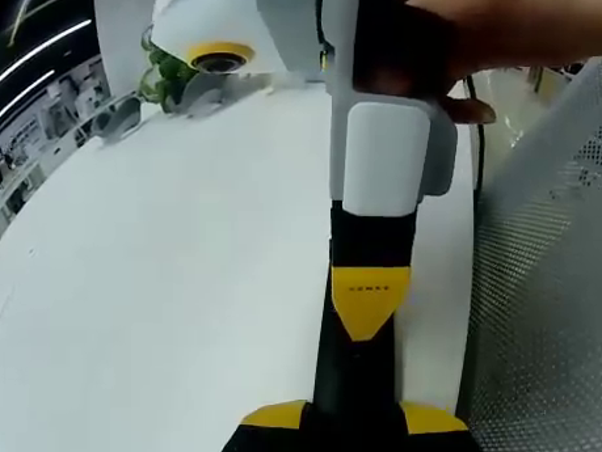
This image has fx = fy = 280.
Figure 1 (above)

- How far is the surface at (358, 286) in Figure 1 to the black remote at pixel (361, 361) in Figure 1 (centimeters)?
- 4.0 cm
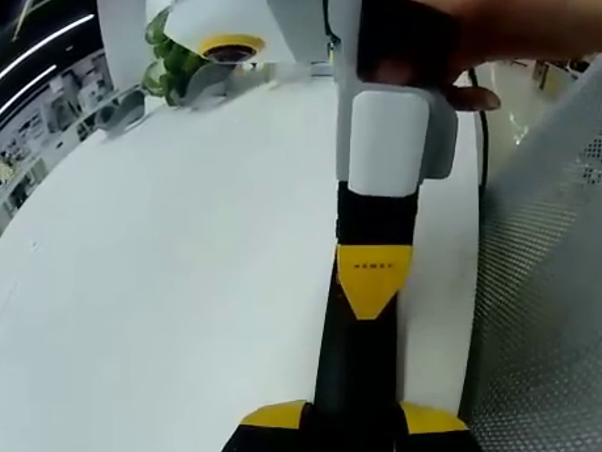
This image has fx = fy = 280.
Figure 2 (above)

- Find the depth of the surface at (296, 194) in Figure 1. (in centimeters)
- 23.8 cm
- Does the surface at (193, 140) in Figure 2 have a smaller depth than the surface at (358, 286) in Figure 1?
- no
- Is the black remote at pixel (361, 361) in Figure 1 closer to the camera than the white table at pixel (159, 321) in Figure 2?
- yes
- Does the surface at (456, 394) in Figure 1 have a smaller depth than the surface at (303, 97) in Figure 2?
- yes
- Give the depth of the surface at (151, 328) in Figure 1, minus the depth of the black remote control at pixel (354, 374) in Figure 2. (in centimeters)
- 5.4 cm
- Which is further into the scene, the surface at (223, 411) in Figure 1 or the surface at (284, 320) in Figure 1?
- the surface at (284, 320) in Figure 1
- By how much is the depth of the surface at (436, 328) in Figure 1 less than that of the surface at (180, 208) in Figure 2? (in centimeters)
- 12.8 cm
